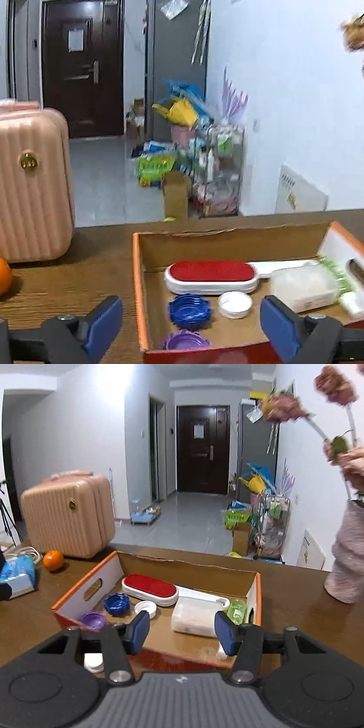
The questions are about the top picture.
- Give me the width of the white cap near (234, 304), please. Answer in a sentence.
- Side to side, the width of the white cap near (234, 304) is about 0.04 m.
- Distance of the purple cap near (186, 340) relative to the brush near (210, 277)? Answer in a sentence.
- Taking depth into account, the brush near (210, 277) and the purple cap near (186, 340) are 0.12 m apart.
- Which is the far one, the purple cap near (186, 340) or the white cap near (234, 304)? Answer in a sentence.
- Seen from the camera, of the purple cap near (186, 340) and the white cap near (234, 304) the further one is the white cap.
